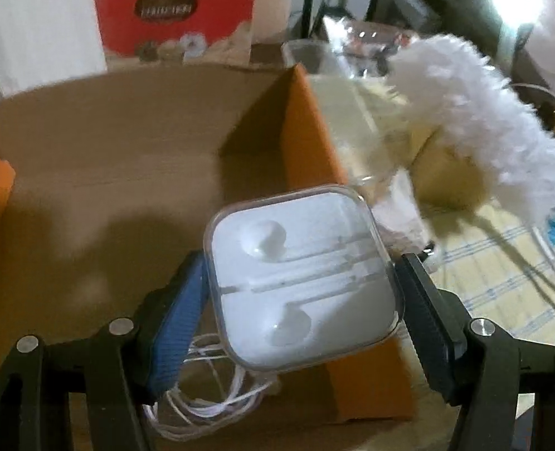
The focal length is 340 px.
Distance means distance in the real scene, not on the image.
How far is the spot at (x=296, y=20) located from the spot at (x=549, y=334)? 1024 mm.
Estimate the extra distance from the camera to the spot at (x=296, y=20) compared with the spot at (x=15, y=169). 653 mm.
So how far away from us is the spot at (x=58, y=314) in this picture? 219 mm.
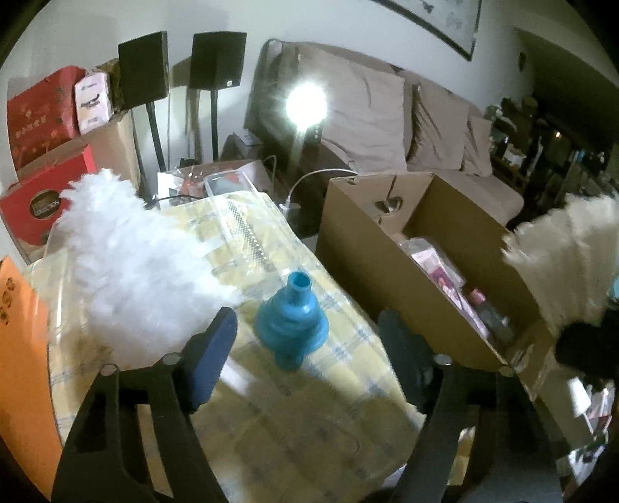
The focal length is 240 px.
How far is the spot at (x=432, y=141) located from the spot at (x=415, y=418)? 1314 mm.
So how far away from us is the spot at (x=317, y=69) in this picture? 682 mm.
